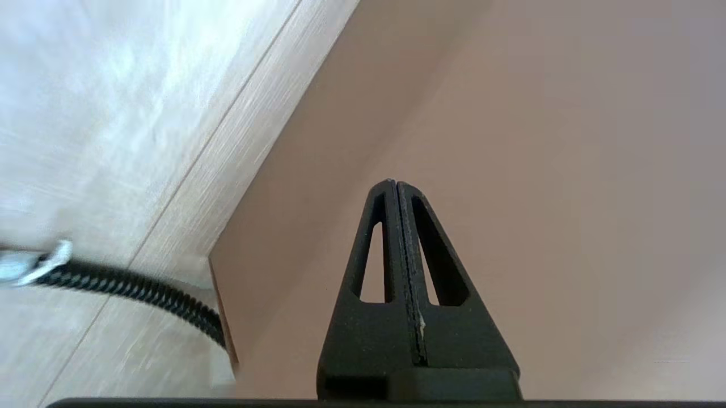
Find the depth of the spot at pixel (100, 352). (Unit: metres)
0.37 m
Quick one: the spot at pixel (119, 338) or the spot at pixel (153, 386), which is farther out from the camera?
the spot at pixel (153, 386)
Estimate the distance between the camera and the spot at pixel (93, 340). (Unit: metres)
0.36 m
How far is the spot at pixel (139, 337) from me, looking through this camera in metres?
0.39 m
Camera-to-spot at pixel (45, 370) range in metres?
0.35 m
